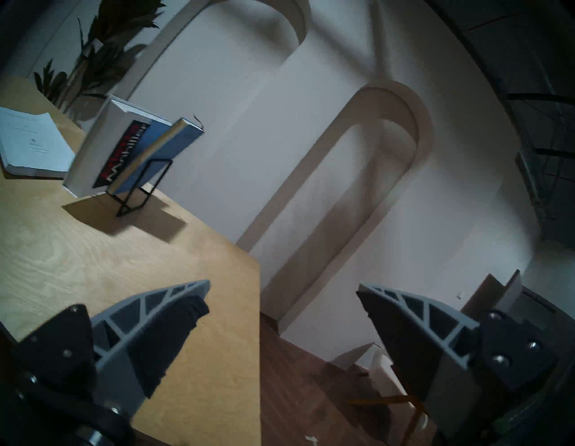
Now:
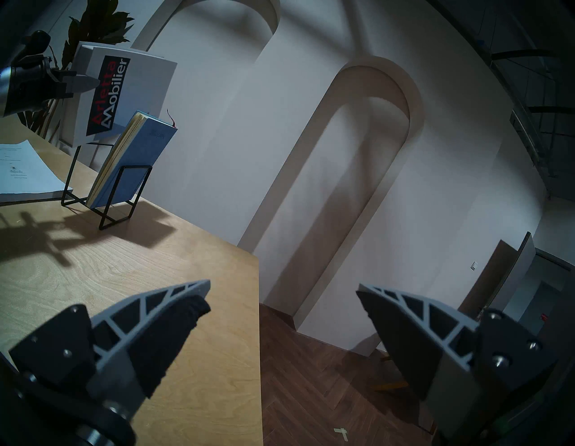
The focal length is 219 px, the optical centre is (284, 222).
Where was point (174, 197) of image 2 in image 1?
[179, 188]
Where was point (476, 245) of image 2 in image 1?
[465, 275]
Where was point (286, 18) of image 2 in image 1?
[314, 30]
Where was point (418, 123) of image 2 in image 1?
[426, 150]
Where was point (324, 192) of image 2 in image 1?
[326, 204]
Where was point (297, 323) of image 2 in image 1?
[281, 328]
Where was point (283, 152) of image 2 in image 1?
[292, 160]
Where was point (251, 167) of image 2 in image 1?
[259, 171]
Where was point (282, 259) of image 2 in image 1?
[275, 264]
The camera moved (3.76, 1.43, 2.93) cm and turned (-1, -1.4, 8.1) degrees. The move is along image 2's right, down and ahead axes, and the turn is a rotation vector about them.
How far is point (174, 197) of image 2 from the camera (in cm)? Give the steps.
Match in image 1: (179, 188)
Lens distortion: small
Corrected for the turn = (179, 188) rotated by (1, 1.4, -8.1) degrees = (181, 199)
Disparity in x = 181 - 174 = 7 px, too small to triangulate
Depth ≈ 159.5 cm
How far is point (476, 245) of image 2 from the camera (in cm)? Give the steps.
Match in image 1: (465, 275)
Lens distortion: too large to triangulate
Depth ≈ 215.8 cm
